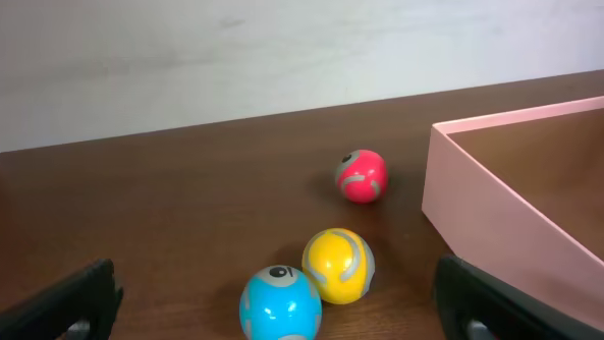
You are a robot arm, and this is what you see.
Projected onto the approach axis, the distance from the fingertips to the red ball at x=361, y=176 comes to 0.234 meters.
Depth-wise, along the approach, the yellow ball at x=337, y=255 lies in front of the fingers by 0.121 meters.
Seen from the wrist camera, the red ball at x=361, y=176 is offset from the fingertips by 0.086 meters right.
